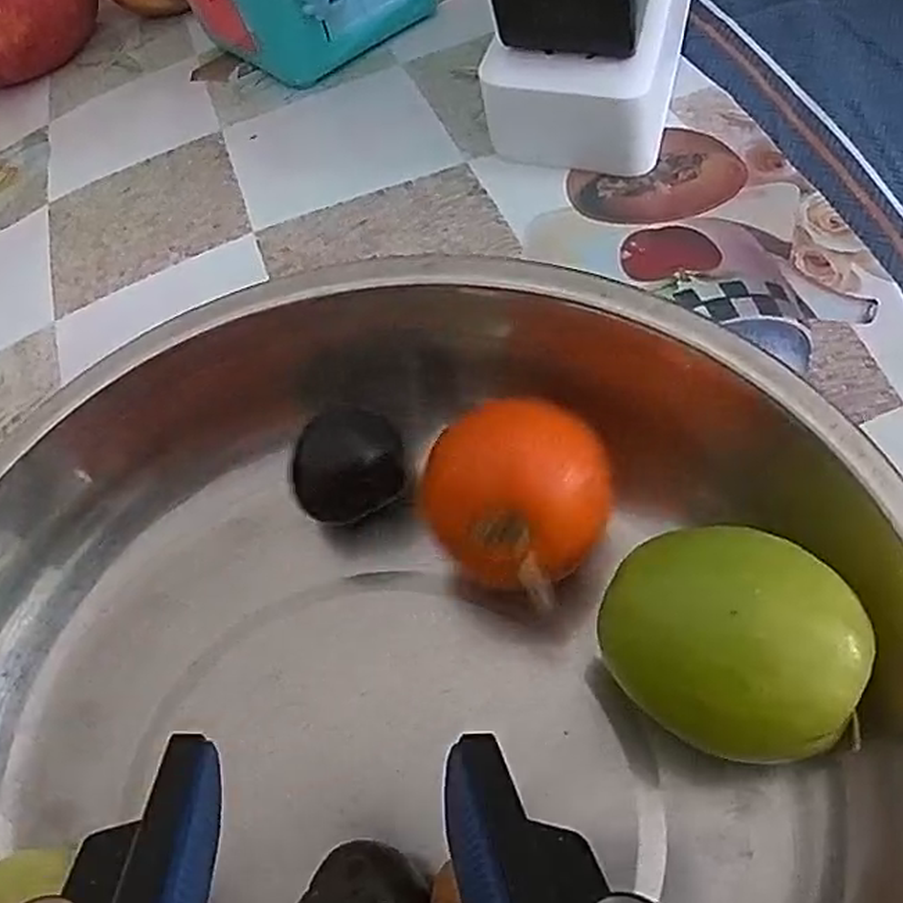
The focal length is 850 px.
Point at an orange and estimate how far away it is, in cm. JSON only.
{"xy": [512, 495], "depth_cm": 15.2}
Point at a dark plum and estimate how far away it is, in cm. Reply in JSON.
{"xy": [350, 466], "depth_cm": 17.4}
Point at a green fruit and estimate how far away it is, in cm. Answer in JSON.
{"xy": [741, 644], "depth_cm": 12.2}
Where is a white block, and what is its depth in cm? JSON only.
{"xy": [574, 118], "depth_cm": 19.9}
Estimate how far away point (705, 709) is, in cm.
12.8
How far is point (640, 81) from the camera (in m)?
0.19
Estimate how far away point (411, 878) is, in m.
0.14
